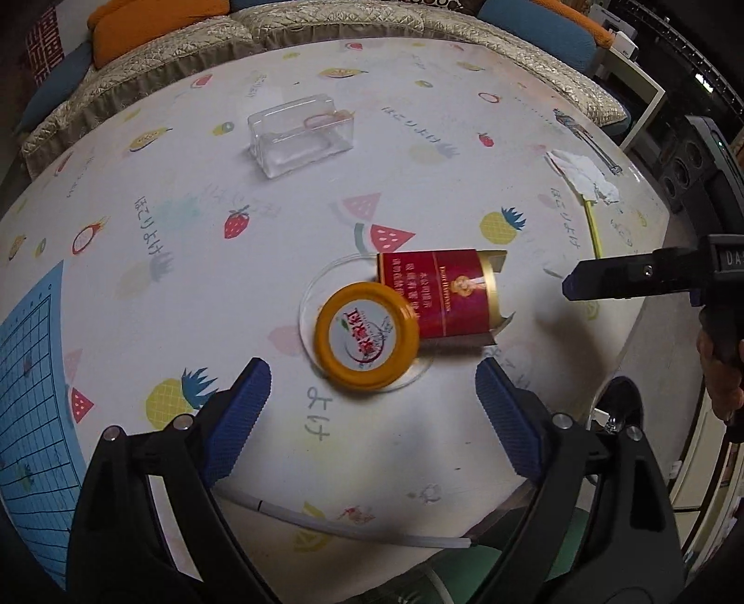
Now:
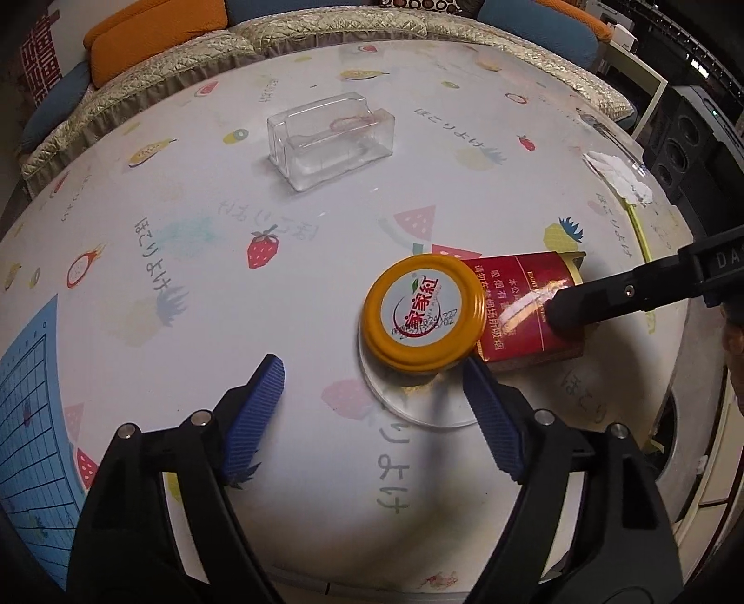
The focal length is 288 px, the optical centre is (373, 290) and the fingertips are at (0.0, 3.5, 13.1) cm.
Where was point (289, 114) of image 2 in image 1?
[265, 114]
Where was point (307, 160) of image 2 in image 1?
[278, 152]
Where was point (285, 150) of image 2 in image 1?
[259, 145]
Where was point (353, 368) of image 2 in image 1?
[295, 318]
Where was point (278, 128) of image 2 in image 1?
[256, 125]
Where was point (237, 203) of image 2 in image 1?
[219, 186]
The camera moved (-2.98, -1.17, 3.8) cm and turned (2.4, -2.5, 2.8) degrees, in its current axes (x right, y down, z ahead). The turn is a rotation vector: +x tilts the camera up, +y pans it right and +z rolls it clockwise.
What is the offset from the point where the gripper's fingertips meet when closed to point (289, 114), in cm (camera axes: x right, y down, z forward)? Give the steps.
In image 1: (265, 114)
Lens distortion: too large to triangulate
Depth ≈ 17.6 cm
Right of the camera ≈ -6.1 cm
Down from the camera ≈ -12.8 cm
Offset = (right, down, depth) − fingertips = (-6.1, -12.8, 17.6) − (0.0, 3.5, 13.1) = (-6.1, -16.3, 4.5) cm
Between the fingers? no
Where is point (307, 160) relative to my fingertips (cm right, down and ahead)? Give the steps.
In image 1: (278, 152)
Lens distortion: too large to triangulate
Depth ≈ 17.9 cm
Right of the camera ≈ -4.5 cm
Down from the camera ≈ -8.9 cm
Offset = (right, down, depth) − fingertips = (-4.5, -8.9, 17.9) − (0.0, 3.5, 13.1) = (-4.5, -12.4, 4.8) cm
Between the fingers? no
